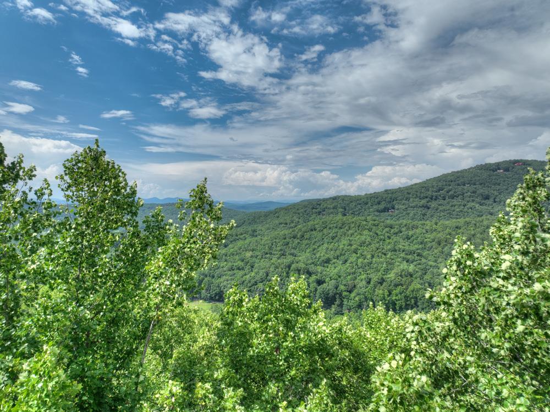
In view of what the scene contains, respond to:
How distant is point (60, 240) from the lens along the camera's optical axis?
39.0 feet

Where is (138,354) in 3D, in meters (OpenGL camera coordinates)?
(-6.48, -7.02, -12.16)

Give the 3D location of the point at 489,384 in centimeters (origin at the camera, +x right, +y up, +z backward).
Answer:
(550, -458, -659)

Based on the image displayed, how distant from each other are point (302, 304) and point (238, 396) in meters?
7.57

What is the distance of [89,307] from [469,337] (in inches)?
593

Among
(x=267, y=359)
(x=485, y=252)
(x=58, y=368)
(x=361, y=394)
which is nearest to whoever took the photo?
(x=58, y=368)

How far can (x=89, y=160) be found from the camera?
14148 mm

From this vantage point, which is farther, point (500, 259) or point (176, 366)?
point (176, 366)

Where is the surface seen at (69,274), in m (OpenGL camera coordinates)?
(-9.27, -3.09, -11.59)

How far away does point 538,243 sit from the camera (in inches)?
308

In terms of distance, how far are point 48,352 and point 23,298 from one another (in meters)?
6.43

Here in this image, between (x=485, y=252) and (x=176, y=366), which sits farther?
(x=176, y=366)

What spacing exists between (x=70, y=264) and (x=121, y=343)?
436cm

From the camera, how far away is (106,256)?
45.6 ft

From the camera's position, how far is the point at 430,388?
6277mm

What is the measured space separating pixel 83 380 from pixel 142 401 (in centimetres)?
238

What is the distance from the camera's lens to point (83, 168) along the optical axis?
13883 millimetres

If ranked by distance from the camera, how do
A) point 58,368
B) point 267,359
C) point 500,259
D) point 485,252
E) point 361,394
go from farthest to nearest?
point 361,394
point 267,359
point 485,252
point 500,259
point 58,368

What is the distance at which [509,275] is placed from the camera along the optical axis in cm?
784

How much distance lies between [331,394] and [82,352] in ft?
39.3

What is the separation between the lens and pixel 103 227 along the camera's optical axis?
1361 cm

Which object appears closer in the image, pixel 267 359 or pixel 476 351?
pixel 476 351

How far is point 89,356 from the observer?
1020cm
